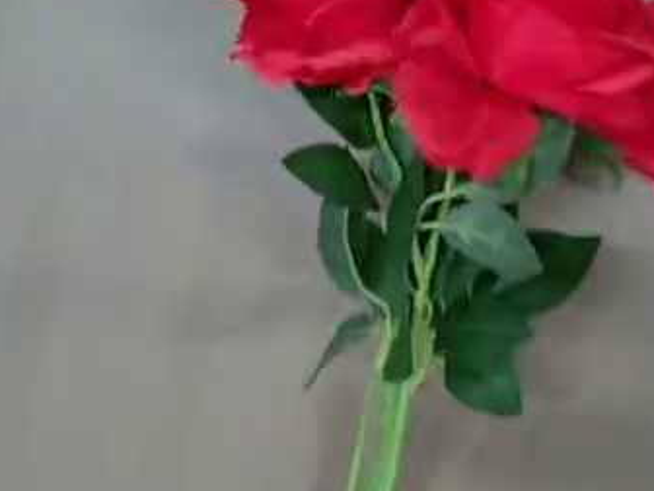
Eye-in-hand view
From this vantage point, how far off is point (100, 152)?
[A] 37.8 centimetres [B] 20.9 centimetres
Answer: A
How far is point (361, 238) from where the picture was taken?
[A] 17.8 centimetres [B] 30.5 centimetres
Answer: B
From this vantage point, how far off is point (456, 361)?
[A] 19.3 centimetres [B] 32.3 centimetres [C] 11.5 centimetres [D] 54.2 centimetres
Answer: B
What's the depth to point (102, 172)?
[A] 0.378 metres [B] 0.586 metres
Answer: A
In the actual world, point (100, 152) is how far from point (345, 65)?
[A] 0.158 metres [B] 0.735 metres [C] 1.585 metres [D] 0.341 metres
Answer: A
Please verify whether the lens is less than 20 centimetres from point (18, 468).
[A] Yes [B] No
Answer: B
